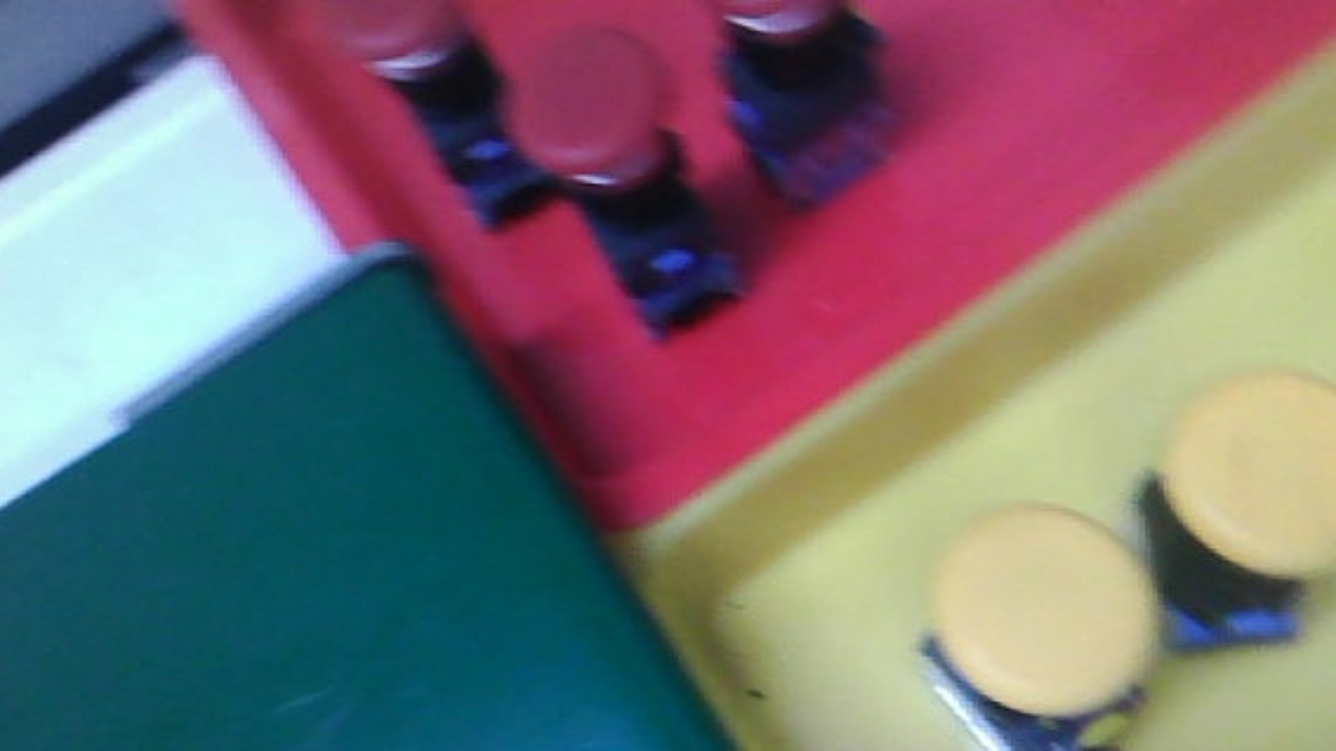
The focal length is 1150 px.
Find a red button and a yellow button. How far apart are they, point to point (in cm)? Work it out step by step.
Red button: pixel (587, 95), depth: about 25.9 cm
Yellow button: pixel (1045, 606), depth: about 21.2 cm
Gap in the image plane: about 14.2 cm
Depth gap = 25.9 - 21.2 = 4.7 cm
Straight-line distance = sqrt(gap in the image plane^2 + depth gap^2) = sqrt(14.2^2 + 4.7^2) = 15.0 cm
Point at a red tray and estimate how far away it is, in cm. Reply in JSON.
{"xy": [1040, 107], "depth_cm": 32.5}
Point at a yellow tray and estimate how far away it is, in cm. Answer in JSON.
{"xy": [1285, 248], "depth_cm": 30.1}
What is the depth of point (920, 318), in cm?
27.9
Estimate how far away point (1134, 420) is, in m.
0.29
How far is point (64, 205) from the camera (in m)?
0.39
